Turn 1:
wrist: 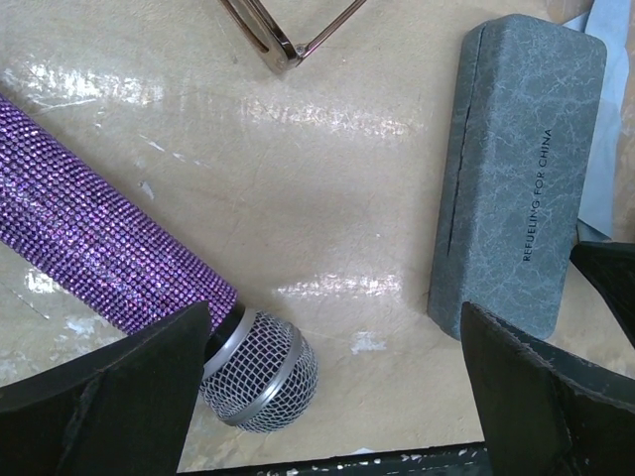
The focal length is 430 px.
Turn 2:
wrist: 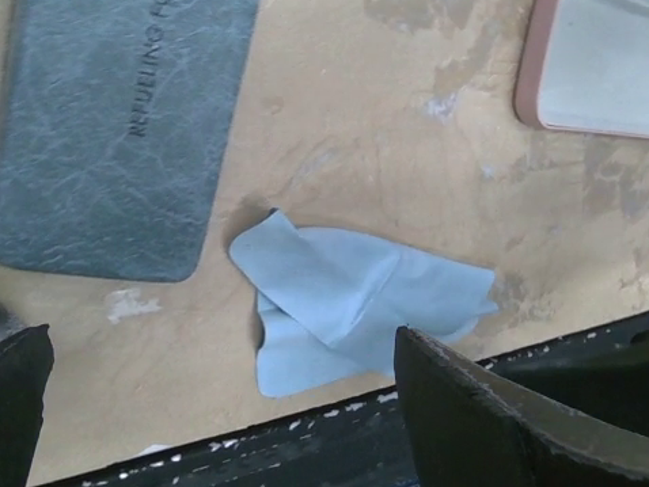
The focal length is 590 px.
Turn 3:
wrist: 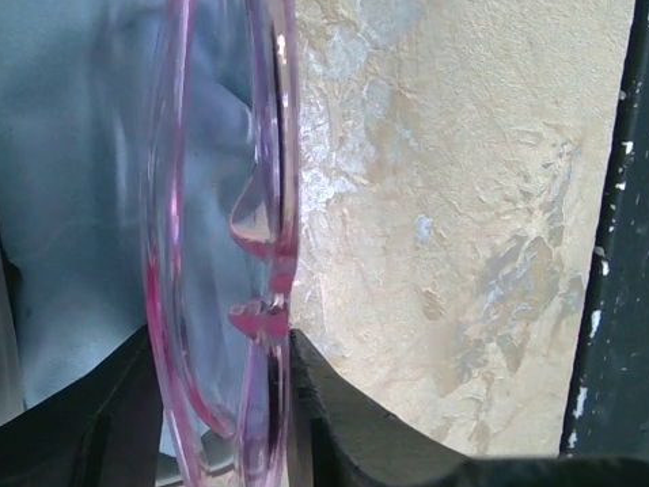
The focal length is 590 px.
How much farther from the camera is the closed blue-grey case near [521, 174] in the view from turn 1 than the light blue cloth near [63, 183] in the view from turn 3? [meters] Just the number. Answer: 0.082
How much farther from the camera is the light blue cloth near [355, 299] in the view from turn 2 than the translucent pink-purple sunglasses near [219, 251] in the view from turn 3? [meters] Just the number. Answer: 0.111
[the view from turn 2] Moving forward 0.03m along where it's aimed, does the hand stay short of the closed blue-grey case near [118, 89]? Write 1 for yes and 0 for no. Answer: 1
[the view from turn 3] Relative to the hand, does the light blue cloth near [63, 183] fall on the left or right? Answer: left
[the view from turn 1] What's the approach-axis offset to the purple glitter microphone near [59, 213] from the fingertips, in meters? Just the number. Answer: 0.026
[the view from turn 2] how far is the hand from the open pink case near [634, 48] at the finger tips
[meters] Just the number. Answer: 0.290
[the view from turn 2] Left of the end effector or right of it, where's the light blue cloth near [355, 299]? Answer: right
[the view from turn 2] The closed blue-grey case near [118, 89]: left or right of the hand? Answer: left
